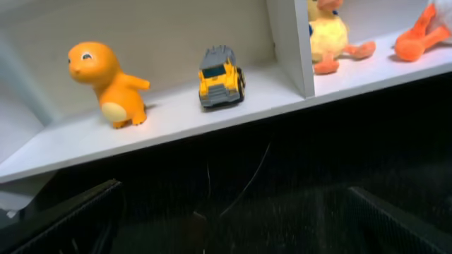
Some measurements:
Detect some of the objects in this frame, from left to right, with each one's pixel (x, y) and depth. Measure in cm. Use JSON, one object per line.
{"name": "orange dinosaur toy", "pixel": [94, 64], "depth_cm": 30.2}
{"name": "yellow toy truck", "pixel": [222, 82], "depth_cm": 30.5}
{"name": "yellow plush duck", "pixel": [328, 33], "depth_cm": 32.8}
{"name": "orange dinosaur toy", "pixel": [433, 26], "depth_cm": 28.5}

